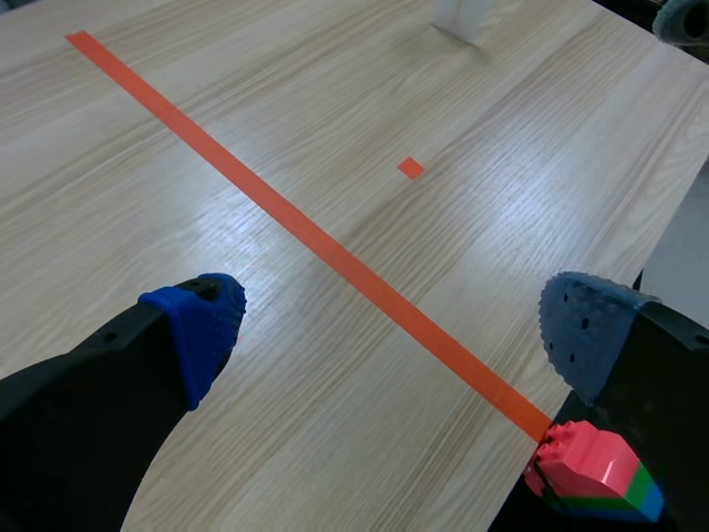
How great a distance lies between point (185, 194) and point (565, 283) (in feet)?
1.03

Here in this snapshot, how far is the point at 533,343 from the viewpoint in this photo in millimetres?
326

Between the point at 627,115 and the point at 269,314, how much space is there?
0.44 m

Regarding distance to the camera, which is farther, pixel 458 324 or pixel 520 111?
pixel 520 111

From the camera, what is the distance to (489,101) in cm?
44.8

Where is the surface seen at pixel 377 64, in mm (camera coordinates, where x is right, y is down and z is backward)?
(19, -219, -453)

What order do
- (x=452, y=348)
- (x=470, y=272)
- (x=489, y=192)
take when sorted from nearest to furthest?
(x=452, y=348), (x=470, y=272), (x=489, y=192)

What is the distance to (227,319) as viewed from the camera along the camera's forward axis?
110 mm

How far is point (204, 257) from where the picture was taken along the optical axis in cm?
32.4

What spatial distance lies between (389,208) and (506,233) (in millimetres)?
103

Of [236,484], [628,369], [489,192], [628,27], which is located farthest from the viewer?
[628,27]

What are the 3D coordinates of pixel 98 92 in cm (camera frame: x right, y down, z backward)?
(-23.3, -16.3, -38.5)

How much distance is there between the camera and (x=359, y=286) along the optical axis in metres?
0.33

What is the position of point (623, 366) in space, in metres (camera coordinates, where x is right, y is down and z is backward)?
(0.053, 0.018, -0.087)

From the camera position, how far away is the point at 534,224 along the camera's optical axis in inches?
14.97

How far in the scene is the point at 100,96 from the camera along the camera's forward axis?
0.38m

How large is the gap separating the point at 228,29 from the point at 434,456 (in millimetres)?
447

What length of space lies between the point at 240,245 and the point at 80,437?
0.891ft

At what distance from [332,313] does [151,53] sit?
1.044 ft

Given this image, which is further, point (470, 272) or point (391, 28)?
point (391, 28)

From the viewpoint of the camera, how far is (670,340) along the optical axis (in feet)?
0.25

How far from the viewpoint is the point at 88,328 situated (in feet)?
0.94

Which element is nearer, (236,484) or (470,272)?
(236,484)
